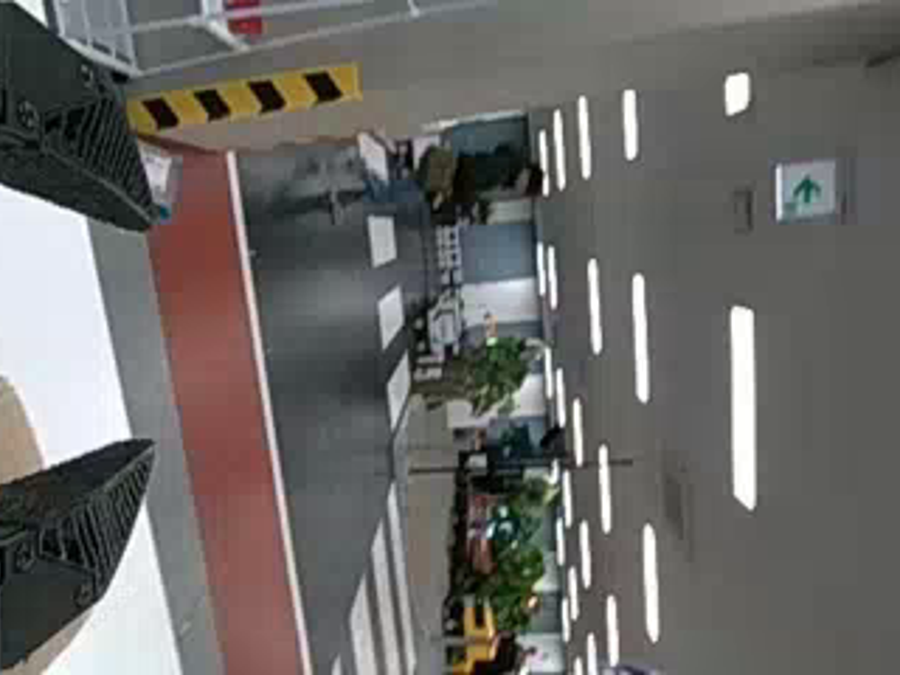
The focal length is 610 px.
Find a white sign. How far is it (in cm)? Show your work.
Position in the image: (805, 178)
Edges: (808, 161), (808, 217)
Size in pixels = 217 - 161 = 56 px
Physical size ≈ 23.6 cm
Distance from the camera = focal length * physical size / size in pixels = 610 * 23.6 / 56 = 257.1 cm
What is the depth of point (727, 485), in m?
4.245
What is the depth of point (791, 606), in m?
3.423
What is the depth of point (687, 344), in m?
4.838
